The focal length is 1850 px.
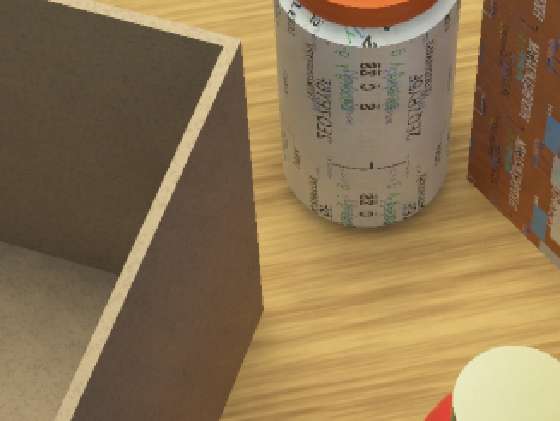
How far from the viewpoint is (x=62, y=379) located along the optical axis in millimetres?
697

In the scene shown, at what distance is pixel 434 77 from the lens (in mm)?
658

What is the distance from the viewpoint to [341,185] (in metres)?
0.703

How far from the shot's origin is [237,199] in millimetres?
621

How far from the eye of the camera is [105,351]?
20.34 inches

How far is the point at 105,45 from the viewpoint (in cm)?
59.0

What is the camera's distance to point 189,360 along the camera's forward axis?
0.616 m
